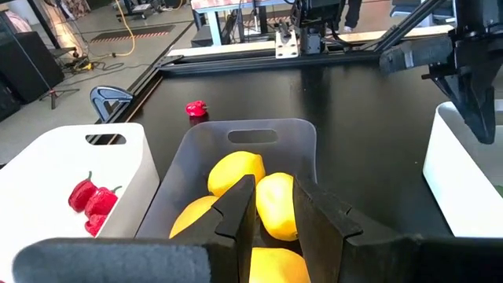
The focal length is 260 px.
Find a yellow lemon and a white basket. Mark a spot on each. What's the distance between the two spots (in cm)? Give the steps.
Yellow lemon: pixel (275, 185), depth ≈ 24.6 cm
White basket: pixel (41, 175), depth ≈ 30.7 cm
Gap across the image ≈ 28.0 cm
Depth gap = 30.7 - 24.6 = 6.1 cm
Distance = √(gap across the image² + depth gap²) = √(28.0² + 6.1²) = 28.7 cm
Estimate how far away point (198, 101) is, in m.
0.45
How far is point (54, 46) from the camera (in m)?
3.51
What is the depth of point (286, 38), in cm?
64.6
